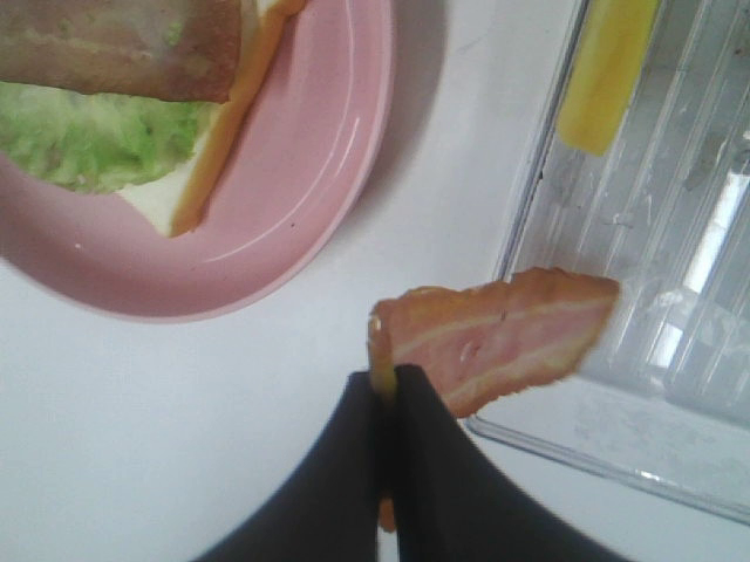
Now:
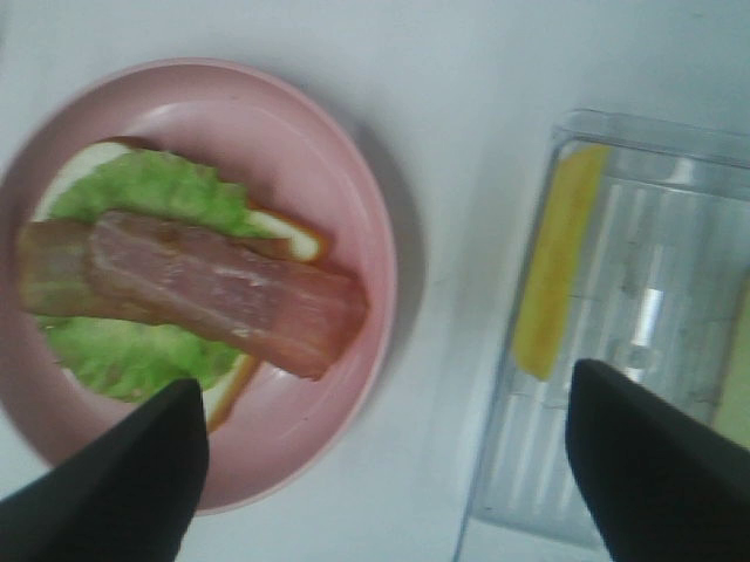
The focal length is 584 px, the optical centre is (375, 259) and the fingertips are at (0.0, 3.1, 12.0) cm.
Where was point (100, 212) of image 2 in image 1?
out of view
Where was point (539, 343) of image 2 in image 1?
[598, 93]
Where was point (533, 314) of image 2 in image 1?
[594, 48]
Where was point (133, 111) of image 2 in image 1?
out of view
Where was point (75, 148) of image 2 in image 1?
out of view
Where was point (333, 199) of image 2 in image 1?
out of view
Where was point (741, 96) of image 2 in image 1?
out of view
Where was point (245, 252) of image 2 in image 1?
out of view
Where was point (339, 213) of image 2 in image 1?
out of view
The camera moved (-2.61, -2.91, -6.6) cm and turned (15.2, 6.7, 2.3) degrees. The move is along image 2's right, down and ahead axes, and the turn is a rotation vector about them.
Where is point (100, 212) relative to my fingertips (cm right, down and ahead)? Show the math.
In image 1: out of view, so can't triangulate
Depth by eye ≈ 27.5 cm
Right of the camera ≈ -12.8 cm
Down from the camera ≈ -2.2 cm
Offset = (right, down, depth) - fingertips = (-12.8, -2.2, 27.5) - (0.0, 3.1, 12.0) = (-12.8, -5.3, 15.5) cm
If I closed now, would that point be between the fingertips? no
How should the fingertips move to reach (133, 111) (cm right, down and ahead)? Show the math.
In image 1: out of view, so can't triangulate
Depth by eye ≈ 28.8 cm
Right of the camera ≈ -11.8 cm
Down from the camera ≈ -7.2 cm
Offset = (right, down, depth) - fingertips = (-11.8, -7.2, 28.8) - (0.0, 3.1, 12.0) = (-11.8, -10.3, 16.8) cm
If I closed now, would that point be between the fingertips? no
